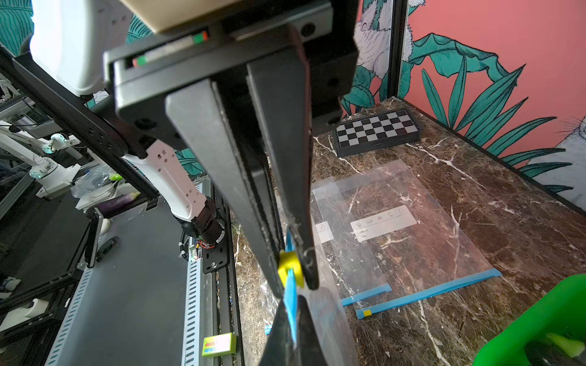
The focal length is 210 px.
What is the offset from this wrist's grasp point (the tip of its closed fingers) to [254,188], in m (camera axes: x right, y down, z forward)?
(-0.013, -0.050, -0.023)

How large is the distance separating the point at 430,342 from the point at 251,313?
1.105 ft

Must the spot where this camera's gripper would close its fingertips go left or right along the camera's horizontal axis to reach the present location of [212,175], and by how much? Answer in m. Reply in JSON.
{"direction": "left", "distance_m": 0.028}

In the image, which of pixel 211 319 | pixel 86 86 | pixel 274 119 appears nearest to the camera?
pixel 274 119

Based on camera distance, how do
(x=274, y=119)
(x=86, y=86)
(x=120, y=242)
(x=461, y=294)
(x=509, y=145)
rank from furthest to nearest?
1. (x=120, y=242)
2. (x=509, y=145)
3. (x=461, y=294)
4. (x=86, y=86)
5. (x=274, y=119)

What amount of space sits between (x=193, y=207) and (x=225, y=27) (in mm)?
465

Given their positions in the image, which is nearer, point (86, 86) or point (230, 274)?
point (86, 86)

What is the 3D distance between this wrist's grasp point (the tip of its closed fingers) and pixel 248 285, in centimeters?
43.6

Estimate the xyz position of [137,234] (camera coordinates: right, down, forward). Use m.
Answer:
(-0.516, 0.147, 0.694)

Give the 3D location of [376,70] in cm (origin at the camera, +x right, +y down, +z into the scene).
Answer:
(31.6, -40.4, 75.2)

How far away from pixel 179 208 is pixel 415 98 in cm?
81.4

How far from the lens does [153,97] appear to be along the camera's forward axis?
70 mm

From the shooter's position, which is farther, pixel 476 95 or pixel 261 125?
pixel 476 95

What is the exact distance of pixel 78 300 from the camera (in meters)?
0.594

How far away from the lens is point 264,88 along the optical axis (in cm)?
7.0

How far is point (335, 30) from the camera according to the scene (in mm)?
85

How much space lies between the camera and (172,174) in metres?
0.415

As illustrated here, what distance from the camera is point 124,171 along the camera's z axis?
68.7 centimetres

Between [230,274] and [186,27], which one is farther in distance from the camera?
[230,274]

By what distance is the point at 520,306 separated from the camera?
1.118 feet

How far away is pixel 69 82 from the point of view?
0.732 ft

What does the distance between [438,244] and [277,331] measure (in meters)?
0.482

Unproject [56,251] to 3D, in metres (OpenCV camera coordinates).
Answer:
(-0.845, 0.212, 0.739)

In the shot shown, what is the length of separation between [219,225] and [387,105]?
0.700 m

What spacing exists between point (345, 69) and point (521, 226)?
1.827 ft

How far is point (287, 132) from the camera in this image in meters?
0.070

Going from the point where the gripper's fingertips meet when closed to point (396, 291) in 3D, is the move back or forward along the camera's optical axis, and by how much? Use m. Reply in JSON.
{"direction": "forward", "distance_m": 0.305}
